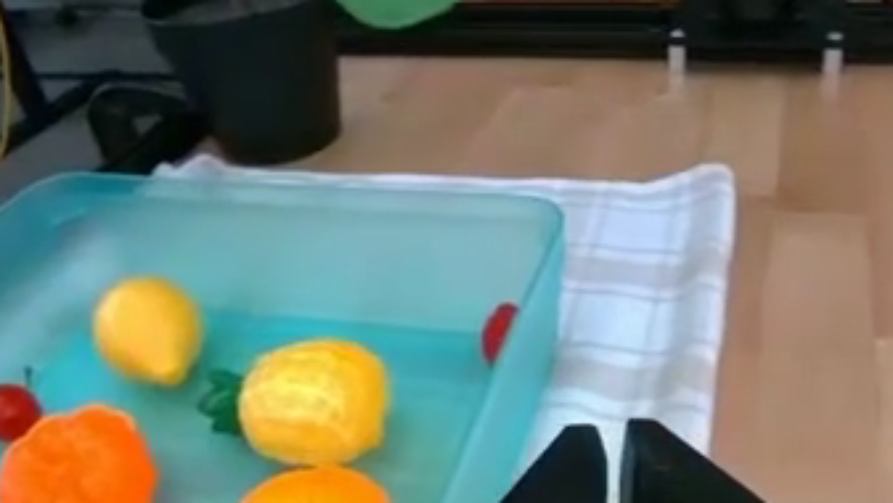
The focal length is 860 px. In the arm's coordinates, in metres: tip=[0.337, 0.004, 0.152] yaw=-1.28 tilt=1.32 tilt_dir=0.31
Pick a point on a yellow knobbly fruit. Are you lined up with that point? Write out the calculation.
Yellow knobbly fruit: at (311, 395)
Spot straight below the gripper: below the picture
Error right in the picture ~ -0.094 m
Error up in the picture ~ 0.148 m
Picture right, in the arm's axes = (cos(yaw), sin(yaw)) = (cos(-1.28), sin(-1.28)) = (0.287, -0.958)
Picture up, in the arm's axes = (-sin(yaw), cos(yaw)) = (0.958, 0.287)
Move = error right * picture right + error up * picture up = -0.094 * (0.287, -0.958) + 0.148 * (0.958, 0.287) = (0.115, 0.133) m
Target = tip + move = (0.337, 0.004) + (0.115, 0.133) = (0.452, 0.137) m
Distance to move = sqrt(0.115**2 + 0.133**2) = 0.176 m
Lined up (within 0.02 m)? 0.176 >= 0.02, so no
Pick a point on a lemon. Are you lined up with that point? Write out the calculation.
Lemon: at (147, 329)
Spot straight below the gripper: below the picture
Error right in the picture ~ -0.179 m
Error up in the picture ~ 0.208 m
Picture right, in the arm's axes = (cos(yaw), sin(yaw)) = (cos(-1.28), sin(-1.28)) = (0.287, -0.958)
Picture up, in the arm's axes = (-sin(yaw), cos(yaw)) = (0.958, 0.287)
Move = error right * picture right + error up * picture up = -0.179 * (0.287, -0.958) + 0.208 * (0.958, 0.287) = (0.148, 0.231) m
Target = tip + move = (0.337, 0.004) + (0.148, 0.231) = (0.485, 0.235) m
Distance to move = sqrt(0.148**2 + 0.231**2) = 0.274 m
Lined up (within 0.02 m)? 0.274 >= 0.02, so no
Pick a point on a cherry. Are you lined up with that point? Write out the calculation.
Cherry: at (6, 409)
Spot straight below the gripper: below the picture
Error right in the picture ~ -0.232 m
Error up in the picture ~ 0.181 m
Picture right, in the arm's axes = (cos(yaw), sin(yaw)) = (cos(-1.28), sin(-1.28)) = (0.287, -0.958)
Picture up, in the arm's axes = (-sin(yaw), cos(yaw)) = (0.958, 0.287)
Move = error right * picture right + error up * picture up = -0.232 * (0.287, -0.958) + 0.181 * (0.958, 0.287) = (0.107, 0.274) m
Target = tip + move = (0.337, 0.004) + (0.107, 0.274) = (0.444, 0.278) m
Distance to move = sqrt(0.107**2 + 0.274**2) = 0.294 m
Lined up (within 0.02 m)? 0.294 >= 0.02, so no
